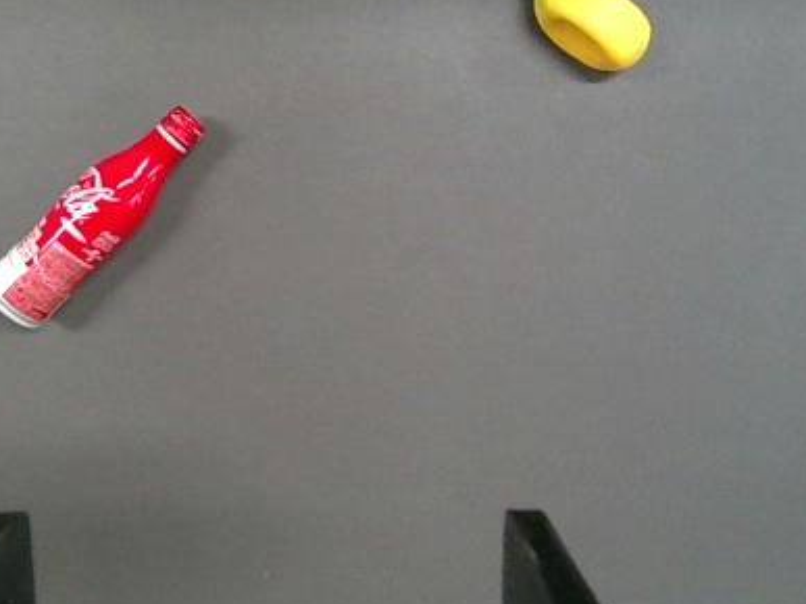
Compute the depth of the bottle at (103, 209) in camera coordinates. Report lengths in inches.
21.4in

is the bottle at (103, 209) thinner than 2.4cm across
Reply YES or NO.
NO

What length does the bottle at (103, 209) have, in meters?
0.191m

